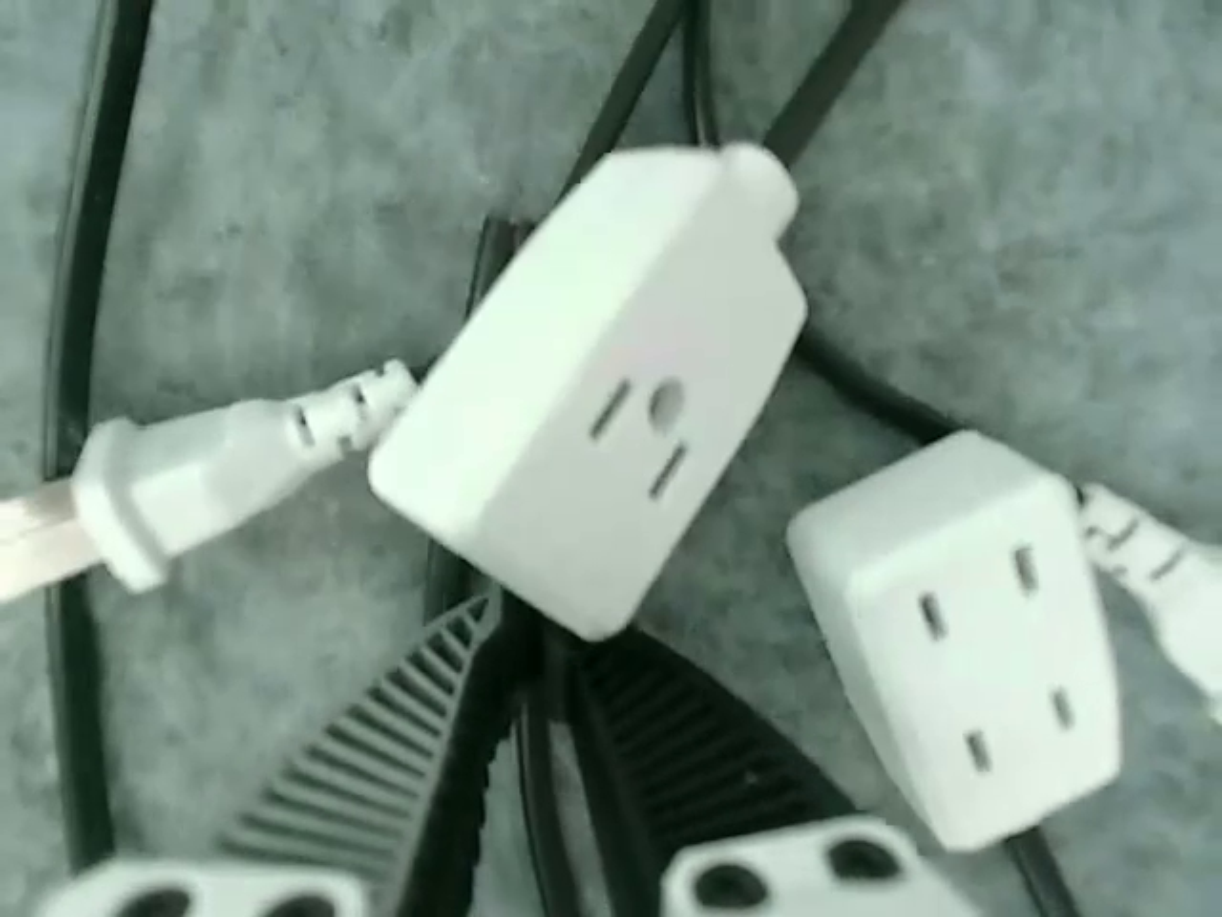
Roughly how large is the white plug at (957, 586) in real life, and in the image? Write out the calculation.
Real span: about 4.8 cm
Endpoints: (906, 459), (1049, 813)
Span in the image = sqrt((1049 - 906)^2 + (813 - 459)^2) = 382 px
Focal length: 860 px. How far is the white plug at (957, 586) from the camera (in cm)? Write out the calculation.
Depth = focal length * real span / span in the image = 860 * 4.8 / 382 = 10.8 cm
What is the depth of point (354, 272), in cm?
11.3
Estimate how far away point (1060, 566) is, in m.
0.103
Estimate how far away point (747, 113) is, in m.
0.115
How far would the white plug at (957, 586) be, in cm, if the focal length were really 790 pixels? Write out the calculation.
Depth = focal length * real span / span in the image = 790 * 4.8 / 382 = 9.9 cm
